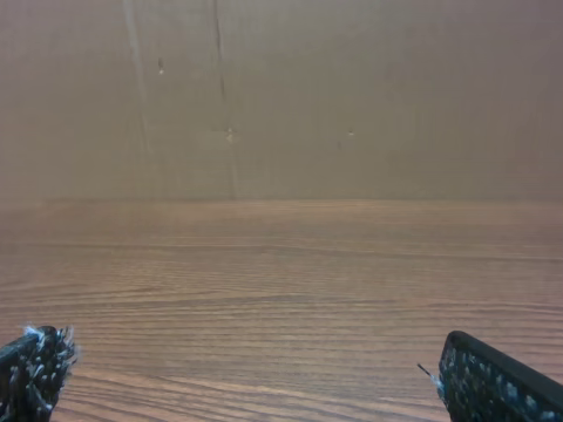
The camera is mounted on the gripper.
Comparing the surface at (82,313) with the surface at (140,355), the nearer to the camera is the surface at (140,355).
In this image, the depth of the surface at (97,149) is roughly sixty-five centimetres.
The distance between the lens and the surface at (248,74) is fifty-seven centimetres.
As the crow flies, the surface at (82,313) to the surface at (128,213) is twenty-six centimetres.
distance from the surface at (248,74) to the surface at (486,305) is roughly forty-three centimetres
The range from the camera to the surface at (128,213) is sixty-three centimetres.
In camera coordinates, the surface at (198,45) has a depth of fifty-six centimetres.
